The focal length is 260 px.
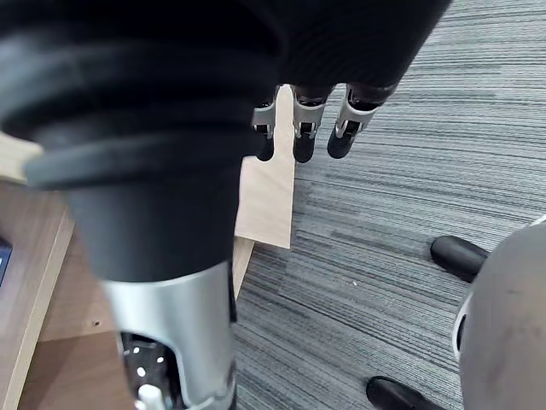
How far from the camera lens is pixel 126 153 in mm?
48

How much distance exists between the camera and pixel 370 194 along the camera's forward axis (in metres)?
0.618

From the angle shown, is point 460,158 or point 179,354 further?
point 460,158

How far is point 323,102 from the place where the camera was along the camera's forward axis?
5.34 inches

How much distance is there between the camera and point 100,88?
43mm

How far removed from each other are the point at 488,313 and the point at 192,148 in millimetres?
218

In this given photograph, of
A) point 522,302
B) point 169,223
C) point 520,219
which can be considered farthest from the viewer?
point 520,219

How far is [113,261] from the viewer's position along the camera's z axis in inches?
2.22

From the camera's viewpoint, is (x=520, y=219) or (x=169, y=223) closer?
(x=169, y=223)

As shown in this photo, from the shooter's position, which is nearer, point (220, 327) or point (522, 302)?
point (220, 327)

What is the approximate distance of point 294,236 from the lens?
693mm

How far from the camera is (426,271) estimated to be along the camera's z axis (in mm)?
531

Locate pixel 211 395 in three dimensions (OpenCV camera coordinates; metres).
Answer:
(-0.015, 0.048, 0.068)

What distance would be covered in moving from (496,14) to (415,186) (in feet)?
1.406

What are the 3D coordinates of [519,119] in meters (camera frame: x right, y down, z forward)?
(0.509, -0.192, 0.503)

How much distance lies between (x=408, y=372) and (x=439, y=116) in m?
0.553

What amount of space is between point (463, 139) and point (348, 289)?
1.347 feet

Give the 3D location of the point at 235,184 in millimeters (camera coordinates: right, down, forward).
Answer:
(-8, -8, 64)

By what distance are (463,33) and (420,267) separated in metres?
0.550

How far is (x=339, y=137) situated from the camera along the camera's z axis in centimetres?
16.7

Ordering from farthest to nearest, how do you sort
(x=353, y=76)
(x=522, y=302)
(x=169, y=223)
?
(x=522, y=302), (x=353, y=76), (x=169, y=223)

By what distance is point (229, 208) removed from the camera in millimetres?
64
